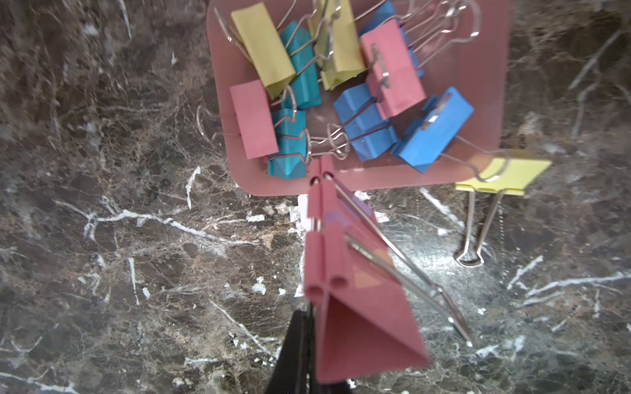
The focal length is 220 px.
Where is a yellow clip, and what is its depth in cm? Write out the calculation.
Location: (264, 45)
Endpoints: (249, 56), (281, 42)
Size in the image = sqrt((281 - 249)^2 + (56 - 42)^2) = 35 px
Real size: about 2.4 cm
Distance from the camera = focal length * real size / size in the image = 220 * 2.4 / 35 = 15.1 cm
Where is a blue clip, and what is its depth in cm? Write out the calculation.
Location: (432, 130)
Endpoints: (419, 117), (449, 141)
Size in the image = sqrt((449 - 419)^2 + (141 - 117)^2) = 38 px
Real size: about 2.6 cm
Distance from the camera = focal length * real size / size in the image = 220 * 2.6 / 38 = 15.1 cm
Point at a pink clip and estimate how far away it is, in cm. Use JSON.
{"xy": [393, 79], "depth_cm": 14.1}
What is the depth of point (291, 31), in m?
0.156
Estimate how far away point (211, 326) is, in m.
0.249
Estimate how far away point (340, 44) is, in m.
0.149
